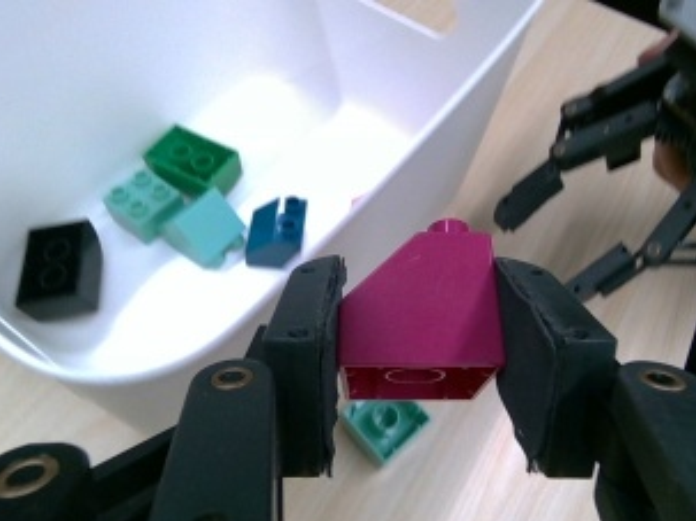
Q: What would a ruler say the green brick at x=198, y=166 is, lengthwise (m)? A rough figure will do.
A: close to 0.05 m
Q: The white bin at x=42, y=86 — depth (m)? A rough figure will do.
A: 0.23 m.
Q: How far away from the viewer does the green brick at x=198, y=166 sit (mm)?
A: Roughly 292 mm.
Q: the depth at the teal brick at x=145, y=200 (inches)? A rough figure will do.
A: I'd say 11 in.
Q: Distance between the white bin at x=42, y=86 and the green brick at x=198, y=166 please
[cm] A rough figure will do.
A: 8 cm
